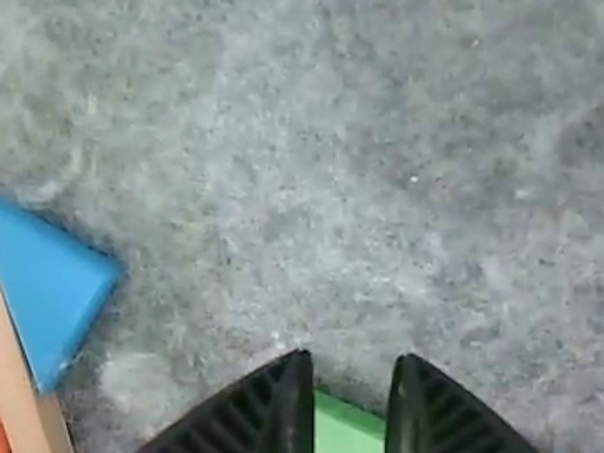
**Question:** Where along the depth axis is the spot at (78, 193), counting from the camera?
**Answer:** Seen from the camera, the spot at (78, 193) lies at a depth of 17.4cm.

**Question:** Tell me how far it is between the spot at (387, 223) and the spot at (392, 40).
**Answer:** The segment joining the spot at (387, 223) and the spot at (392, 40) has a length of 3.7cm.

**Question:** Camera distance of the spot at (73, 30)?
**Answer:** The distance between the camera and the spot at (73, 30) comes out to 16.8cm.

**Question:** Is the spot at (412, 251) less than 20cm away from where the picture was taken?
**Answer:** Yep.

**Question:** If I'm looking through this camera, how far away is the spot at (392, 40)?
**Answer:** The spot at (392, 40) sits 15.2cm from the camera.

